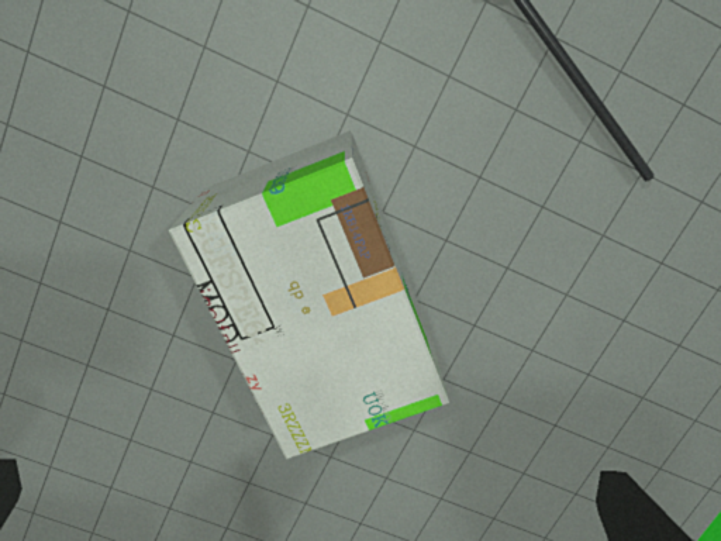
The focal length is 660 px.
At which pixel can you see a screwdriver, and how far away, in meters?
(585, 88), 0.198 meters

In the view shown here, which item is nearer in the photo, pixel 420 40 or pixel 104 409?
pixel 420 40

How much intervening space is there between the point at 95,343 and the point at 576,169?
17.5cm

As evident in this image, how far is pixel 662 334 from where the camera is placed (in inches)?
9.29

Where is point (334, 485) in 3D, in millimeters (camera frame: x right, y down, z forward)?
(-10, 83, 255)

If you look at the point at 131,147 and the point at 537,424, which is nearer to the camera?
the point at 131,147

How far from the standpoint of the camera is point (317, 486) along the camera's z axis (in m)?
0.255

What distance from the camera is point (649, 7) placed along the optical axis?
0.198 metres

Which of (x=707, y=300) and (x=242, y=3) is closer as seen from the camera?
(x=242, y=3)

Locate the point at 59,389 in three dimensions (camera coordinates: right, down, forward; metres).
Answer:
(-0.109, 0.043, 0.238)

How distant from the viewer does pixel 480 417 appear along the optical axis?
246mm

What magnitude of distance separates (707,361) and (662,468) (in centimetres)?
4.7

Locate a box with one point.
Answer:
(311, 296)

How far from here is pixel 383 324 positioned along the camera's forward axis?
17.9 cm

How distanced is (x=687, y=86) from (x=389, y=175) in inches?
3.82

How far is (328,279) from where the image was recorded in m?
0.174

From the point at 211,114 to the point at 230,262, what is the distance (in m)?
0.059

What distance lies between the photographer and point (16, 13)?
0.195m

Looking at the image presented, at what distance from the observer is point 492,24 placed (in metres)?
0.199
